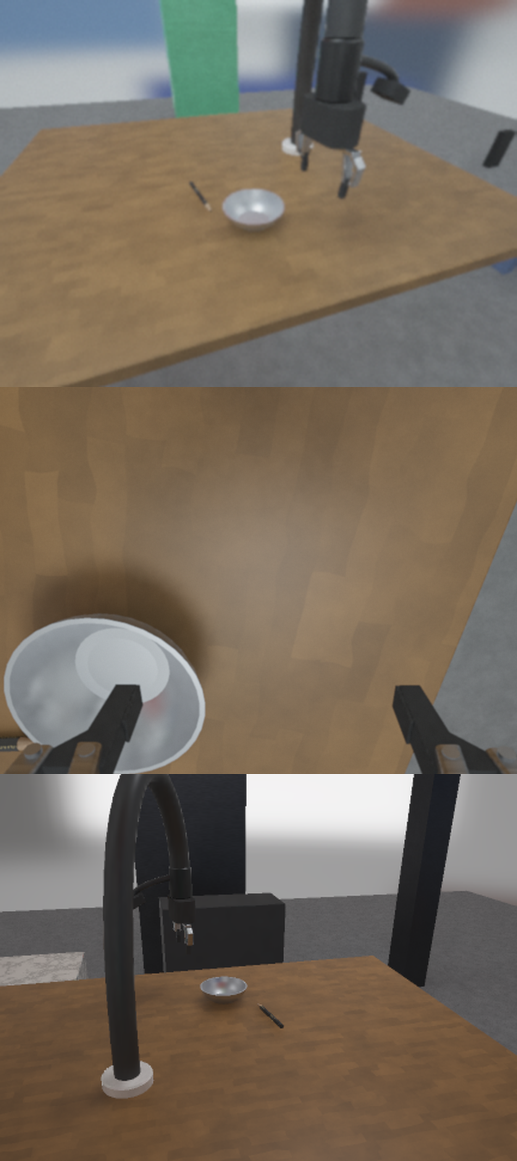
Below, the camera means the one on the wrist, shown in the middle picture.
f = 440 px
Point (x=364, y=715) sits three hundred ten millimetres from the camera.
Measured in 3D, the distance from the bowl at pixel (x=85, y=674) to point (x=334, y=675) is one hundred sixty-seven millimetres.
Along the camera's viewing axis, point (x=334, y=675) is two hundred ninety-six millimetres out.
Of the bowl at pixel (x=85, y=674) and point (x=479, y=443), the lower depth value goes to point (x=479, y=443).
Point (x=2, y=593) lies at a distance from point (x=129, y=650) of about eighty-five millimetres.
The distance between the lens and point (x=129, y=650) is two hundred eighty-three millimetres.
